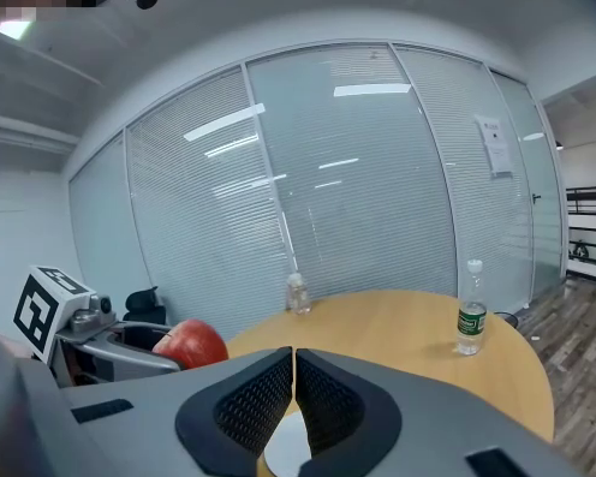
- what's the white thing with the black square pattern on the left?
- It's a cube-like block with fiducial markers on its faces.
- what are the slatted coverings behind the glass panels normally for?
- They're blinds, used to block light and give privacy.
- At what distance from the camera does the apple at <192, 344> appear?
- 5.1 inches
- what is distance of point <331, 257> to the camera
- 39.3 inches
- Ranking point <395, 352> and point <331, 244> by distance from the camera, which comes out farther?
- Point <331, 244>
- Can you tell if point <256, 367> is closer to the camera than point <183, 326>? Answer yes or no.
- Yes
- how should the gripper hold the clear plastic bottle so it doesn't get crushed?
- gently, around the middle
